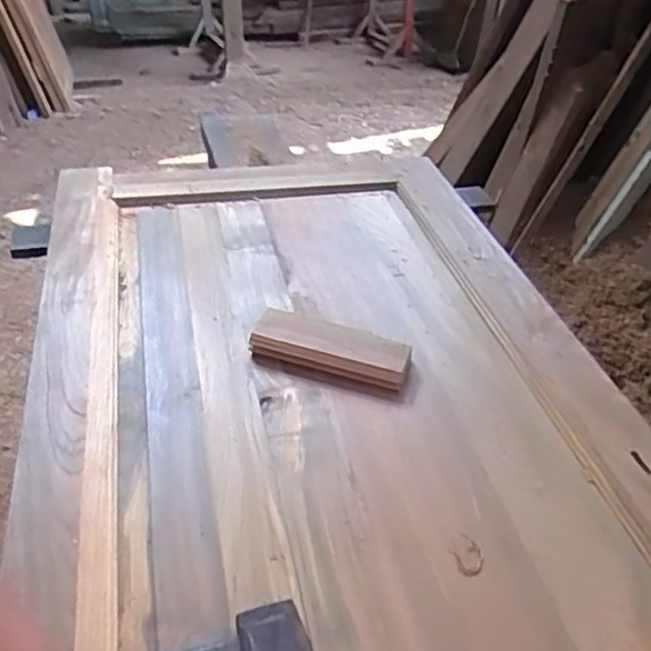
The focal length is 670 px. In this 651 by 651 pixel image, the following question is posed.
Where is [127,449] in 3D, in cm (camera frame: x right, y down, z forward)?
(-25.1, 15.7, 84.1)

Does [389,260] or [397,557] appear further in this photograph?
[389,260]

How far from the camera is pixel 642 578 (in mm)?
713

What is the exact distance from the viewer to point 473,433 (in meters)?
0.864

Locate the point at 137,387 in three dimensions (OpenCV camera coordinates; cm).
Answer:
(-25.6, 8.4, 90.8)

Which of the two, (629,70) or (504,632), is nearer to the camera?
(504,632)

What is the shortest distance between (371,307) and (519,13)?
68.03 inches

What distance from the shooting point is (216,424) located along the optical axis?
0.858 meters

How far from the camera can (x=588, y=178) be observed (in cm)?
164.3

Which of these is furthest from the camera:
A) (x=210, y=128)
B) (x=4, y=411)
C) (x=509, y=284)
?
(x=4, y=411)

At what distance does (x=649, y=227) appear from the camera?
1.471 meters

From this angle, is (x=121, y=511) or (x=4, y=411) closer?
(x=121, y=511)

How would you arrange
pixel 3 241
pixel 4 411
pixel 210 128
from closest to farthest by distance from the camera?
pixel 210 128 → pixel 4 411 → pixel 3 241

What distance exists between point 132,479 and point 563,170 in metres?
1.369

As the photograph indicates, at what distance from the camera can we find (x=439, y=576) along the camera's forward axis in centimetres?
70.2

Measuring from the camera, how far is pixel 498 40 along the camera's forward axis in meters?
2.443

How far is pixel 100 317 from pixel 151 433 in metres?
0.248

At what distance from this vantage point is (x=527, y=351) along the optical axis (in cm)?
99.9

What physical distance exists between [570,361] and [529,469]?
0.778ft

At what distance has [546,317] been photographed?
1076 millimetres

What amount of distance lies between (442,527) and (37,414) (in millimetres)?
523

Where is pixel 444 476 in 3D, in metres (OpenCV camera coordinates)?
(0.145, 0.183, 0.805)

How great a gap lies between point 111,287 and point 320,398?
404mm
